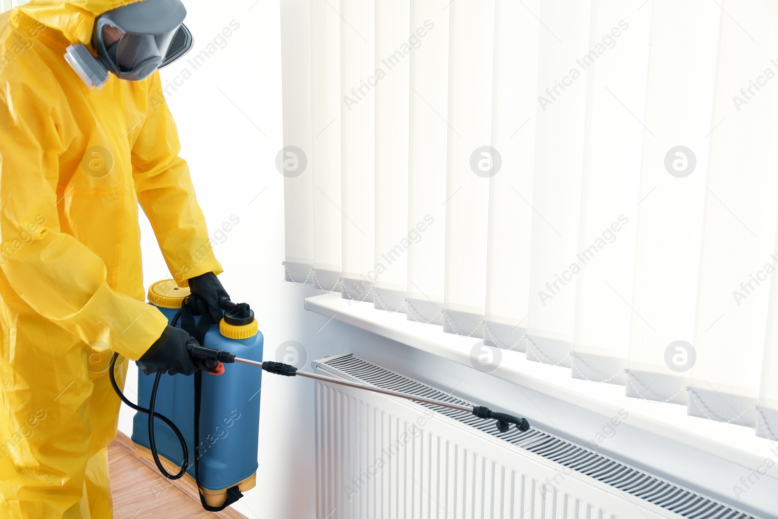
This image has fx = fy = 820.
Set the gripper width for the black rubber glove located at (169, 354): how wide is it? Something like 10 centimeters.
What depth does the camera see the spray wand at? It's roughly 177 centimeters from the lens.
